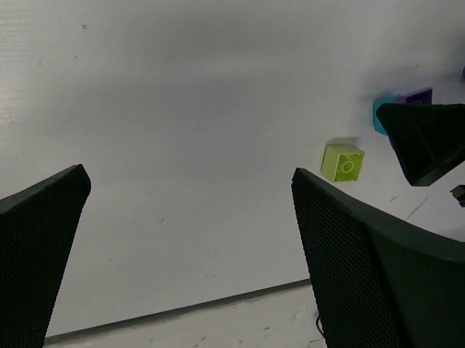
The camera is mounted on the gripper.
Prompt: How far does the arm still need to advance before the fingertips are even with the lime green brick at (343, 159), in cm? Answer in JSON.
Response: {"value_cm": 11.8}

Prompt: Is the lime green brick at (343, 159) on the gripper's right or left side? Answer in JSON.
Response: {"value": "right"}

